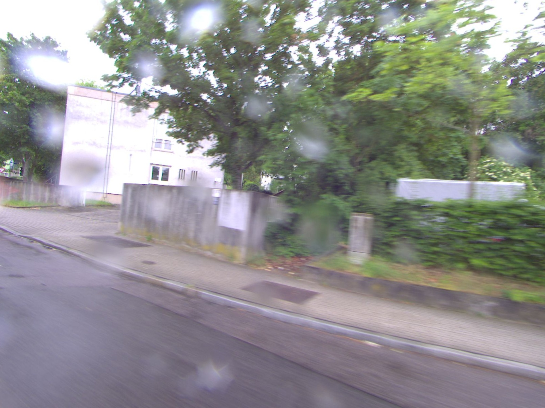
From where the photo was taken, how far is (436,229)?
24.0 ft

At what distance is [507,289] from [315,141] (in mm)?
5808

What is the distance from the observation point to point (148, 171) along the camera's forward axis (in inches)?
1128

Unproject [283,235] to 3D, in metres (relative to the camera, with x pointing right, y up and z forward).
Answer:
(0.31, -0.88, 9.61)

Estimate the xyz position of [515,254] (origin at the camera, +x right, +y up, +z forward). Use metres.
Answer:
(4.83, -0.97, 6.44)

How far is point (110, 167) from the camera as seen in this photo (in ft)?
92.1

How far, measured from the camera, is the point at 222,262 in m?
8.47

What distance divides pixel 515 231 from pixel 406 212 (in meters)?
2.04

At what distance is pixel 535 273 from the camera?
6.29m

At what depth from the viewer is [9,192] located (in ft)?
68.8

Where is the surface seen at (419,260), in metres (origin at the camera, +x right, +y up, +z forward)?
(3.26, -1.20, 7.25)

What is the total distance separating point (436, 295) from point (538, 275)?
232 cm

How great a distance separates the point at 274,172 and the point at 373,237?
11.3ft

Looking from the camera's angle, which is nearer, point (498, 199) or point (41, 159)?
point (498, 199)

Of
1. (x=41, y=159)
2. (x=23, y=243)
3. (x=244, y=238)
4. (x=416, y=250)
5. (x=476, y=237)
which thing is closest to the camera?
(x=476, y=237)

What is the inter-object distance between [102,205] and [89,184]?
5.67 metres

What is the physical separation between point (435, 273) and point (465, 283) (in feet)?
2.18

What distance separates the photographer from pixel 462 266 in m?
6.83

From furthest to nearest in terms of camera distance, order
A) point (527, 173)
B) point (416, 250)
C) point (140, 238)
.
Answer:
point (527, 173)
point (140, 238)
point (416, 250)

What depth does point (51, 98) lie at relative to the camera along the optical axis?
92.8 ft

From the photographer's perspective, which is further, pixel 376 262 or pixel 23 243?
pixel 23 243

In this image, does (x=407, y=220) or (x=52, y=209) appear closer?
(x=407, y=220)

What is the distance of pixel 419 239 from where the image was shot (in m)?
7.35
